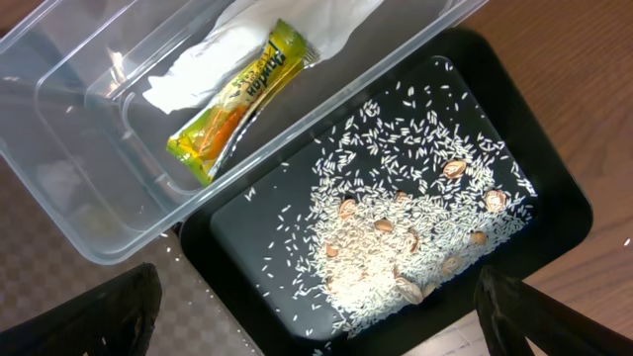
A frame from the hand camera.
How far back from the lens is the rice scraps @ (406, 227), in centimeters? 27.6 centimeters.
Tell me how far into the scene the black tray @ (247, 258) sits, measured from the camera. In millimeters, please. 286 millimeters.
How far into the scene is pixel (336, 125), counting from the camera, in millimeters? 268 millimeters.
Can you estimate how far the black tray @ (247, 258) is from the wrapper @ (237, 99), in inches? 5.5 inches.
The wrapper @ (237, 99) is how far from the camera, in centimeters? 24.0 centimeters.
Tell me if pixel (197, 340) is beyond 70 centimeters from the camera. Nope.
